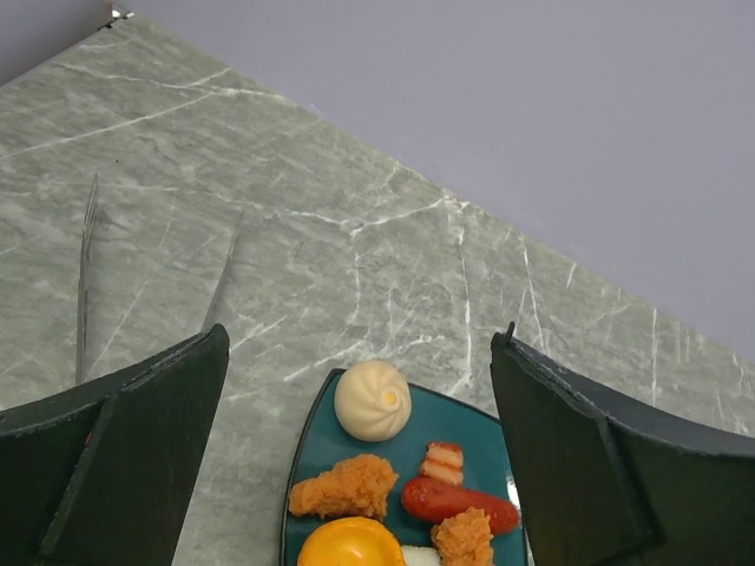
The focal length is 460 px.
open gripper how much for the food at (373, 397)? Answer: It measures about 0.054 m.
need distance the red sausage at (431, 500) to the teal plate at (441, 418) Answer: That's roughly 0.081 m.
